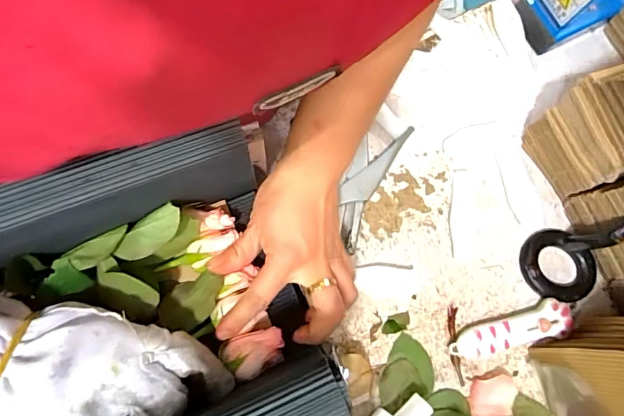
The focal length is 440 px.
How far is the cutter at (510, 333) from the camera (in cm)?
40.1
